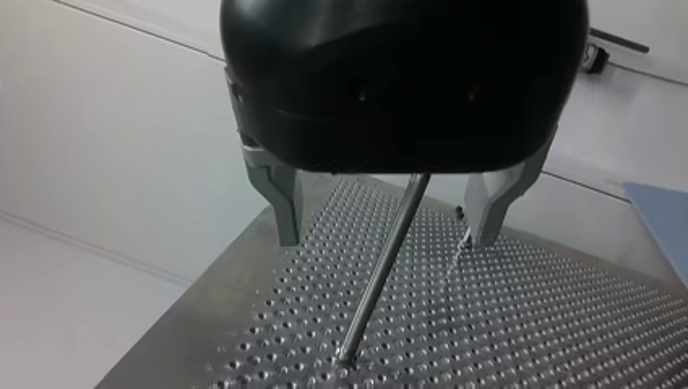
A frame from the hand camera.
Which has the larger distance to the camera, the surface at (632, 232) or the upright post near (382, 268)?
the surface at (632, 232)
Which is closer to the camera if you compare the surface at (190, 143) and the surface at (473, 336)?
the surface at (473, 336)
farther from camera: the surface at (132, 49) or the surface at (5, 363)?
the surface at (132, 49)
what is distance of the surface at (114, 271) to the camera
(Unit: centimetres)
approx. 145 centimetres
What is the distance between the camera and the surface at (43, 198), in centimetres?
approx. 145 centimetres
